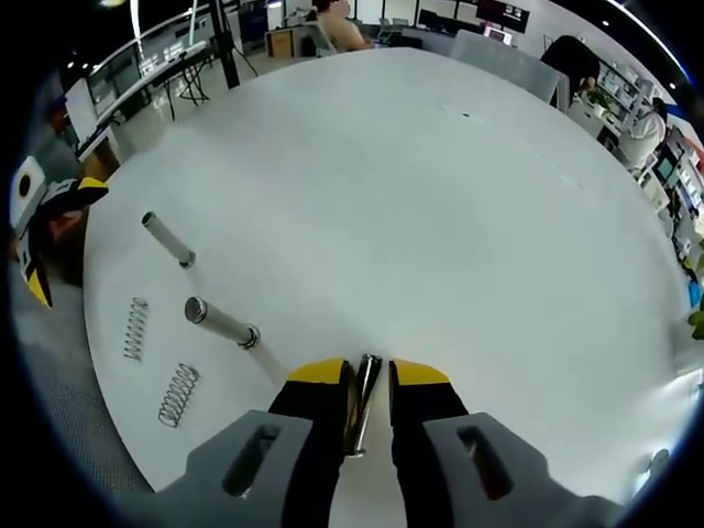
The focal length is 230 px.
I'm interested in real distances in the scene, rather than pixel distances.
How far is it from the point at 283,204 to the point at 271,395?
14.6 cm

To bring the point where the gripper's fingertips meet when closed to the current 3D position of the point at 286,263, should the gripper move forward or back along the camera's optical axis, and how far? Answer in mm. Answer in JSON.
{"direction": "forward", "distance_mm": 31}

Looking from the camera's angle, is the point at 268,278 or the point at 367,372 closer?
the point at 367,372

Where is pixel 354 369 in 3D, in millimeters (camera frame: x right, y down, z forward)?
(-4, 63, 123)

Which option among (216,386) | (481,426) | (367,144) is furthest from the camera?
(367,144)

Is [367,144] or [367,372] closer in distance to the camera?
[367,372]

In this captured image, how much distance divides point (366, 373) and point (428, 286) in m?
0.070

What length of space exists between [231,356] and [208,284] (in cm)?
5.9

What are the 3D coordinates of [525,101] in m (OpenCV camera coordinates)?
(0.475, -0.457, 0.433)

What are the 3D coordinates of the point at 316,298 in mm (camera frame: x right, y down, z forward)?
(-29, 25, 144)

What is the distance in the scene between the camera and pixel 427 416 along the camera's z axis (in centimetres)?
6.2

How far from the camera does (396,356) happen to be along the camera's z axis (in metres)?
0.127

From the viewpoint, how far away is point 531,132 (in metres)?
0.305

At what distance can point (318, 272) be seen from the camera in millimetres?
154

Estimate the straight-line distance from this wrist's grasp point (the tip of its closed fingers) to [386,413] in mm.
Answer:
31

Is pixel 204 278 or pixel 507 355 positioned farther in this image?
pixel 204 278

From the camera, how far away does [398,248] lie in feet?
0.539

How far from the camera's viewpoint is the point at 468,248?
16.6 cm

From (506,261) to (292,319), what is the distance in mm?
164

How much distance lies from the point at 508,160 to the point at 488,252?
0.545ft

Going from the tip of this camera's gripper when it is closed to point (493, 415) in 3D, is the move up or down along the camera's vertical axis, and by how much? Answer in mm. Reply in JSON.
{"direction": "down", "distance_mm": 36}

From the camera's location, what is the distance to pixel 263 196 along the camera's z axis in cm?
18.9

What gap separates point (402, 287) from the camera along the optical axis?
0.489ft

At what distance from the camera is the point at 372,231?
171 millimetres

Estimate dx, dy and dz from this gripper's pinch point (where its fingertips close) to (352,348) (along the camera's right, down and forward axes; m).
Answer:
(-0.009, -0.010, 0.004)

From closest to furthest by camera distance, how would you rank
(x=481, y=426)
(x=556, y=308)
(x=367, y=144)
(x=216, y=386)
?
(x=481, y=426)
(x=216, y=386)
(x=556, y=308)
(x=367, y=144)

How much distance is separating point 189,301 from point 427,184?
0.657 ft
